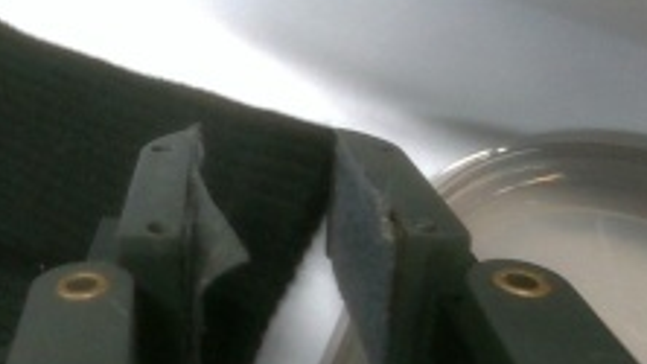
**Question:** Judge whether pixel x=176, y=106 lies more than 250 millimetres away from the camera. Answer yes or no.
**Answer:** no

**Question:** distance from pixel x=566, y=138 to pixel x=613, y=225? Measure in millimetres.
**Answer:** approx. 16 millimetres

**Question:** From the camera, how far is pixel x=164, y=33? Measure in millimetres.
**Answer:** approx. 138 millimetres

**Question:** Pixel x=173, y=39 closer than 60 millimetres to the lens? Answer yes or no.
**Answer:** no

